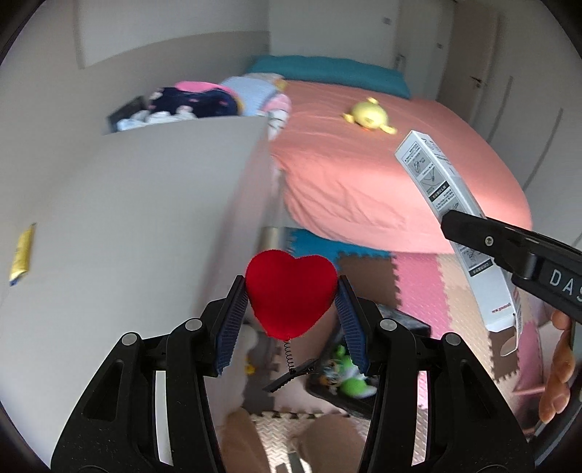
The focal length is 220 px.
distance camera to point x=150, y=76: 53 cm
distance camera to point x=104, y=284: 17 cm
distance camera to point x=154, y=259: 19 cm
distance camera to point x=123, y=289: 16 cm
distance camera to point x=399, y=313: 66 cm
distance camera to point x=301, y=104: 113 cm
